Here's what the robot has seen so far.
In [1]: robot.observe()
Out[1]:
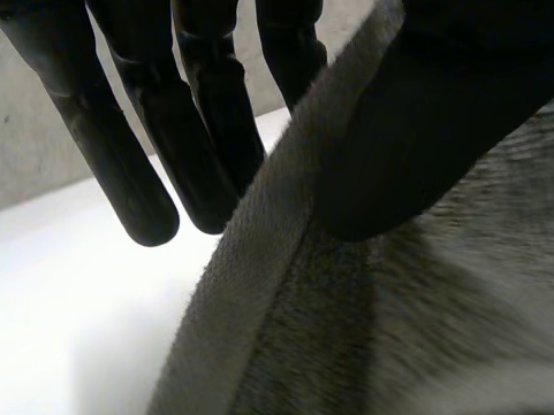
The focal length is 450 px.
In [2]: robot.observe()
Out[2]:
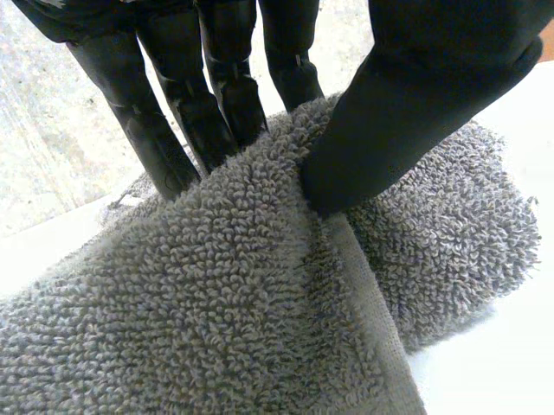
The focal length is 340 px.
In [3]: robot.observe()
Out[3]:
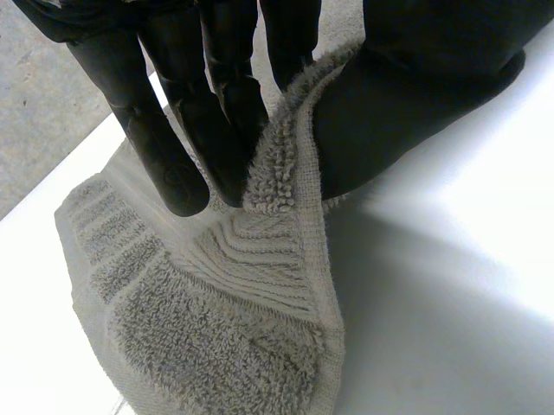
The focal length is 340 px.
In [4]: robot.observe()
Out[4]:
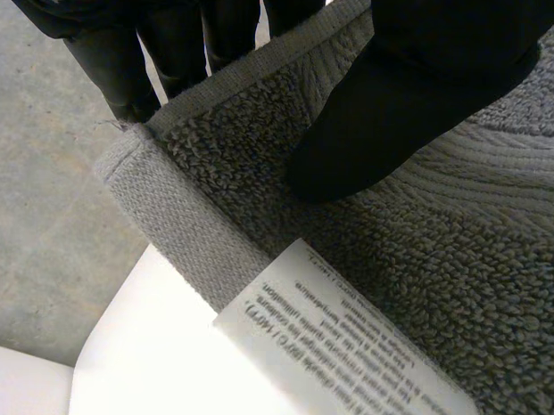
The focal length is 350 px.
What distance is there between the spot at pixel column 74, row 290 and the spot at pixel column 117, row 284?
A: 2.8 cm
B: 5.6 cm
B: 5.6 cm

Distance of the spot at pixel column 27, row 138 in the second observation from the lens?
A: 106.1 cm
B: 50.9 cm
B: 50.9 cm

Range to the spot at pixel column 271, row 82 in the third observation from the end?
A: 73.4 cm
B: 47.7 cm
A: 73.4 cm

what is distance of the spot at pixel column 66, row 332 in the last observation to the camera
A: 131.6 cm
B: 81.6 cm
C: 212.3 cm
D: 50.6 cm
D: 50.6 cm

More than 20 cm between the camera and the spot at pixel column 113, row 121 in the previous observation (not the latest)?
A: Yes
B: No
A: Yes

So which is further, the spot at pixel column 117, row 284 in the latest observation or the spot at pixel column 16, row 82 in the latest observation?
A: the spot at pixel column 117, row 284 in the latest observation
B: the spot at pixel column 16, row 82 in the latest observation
A: the spot at pixel column 117, row 284 in the latest observation

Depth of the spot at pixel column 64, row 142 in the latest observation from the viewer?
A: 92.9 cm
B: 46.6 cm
B: 46.6 cm

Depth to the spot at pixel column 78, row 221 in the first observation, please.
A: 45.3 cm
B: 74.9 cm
A: 45.3 cm

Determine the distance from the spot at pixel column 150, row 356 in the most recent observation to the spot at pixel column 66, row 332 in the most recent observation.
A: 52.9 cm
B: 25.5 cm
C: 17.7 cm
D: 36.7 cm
B: 25.5 cm

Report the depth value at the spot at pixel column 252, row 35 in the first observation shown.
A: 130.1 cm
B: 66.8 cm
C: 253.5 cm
B: 66.8 cm

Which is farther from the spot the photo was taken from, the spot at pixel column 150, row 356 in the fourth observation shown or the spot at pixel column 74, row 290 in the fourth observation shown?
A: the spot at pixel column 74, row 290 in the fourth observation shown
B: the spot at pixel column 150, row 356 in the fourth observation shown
A: the spot at pixel column 74, row 290 in the fourth observation shown

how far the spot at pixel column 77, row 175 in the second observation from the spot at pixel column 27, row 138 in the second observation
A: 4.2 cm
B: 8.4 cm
B: 8.4 cm

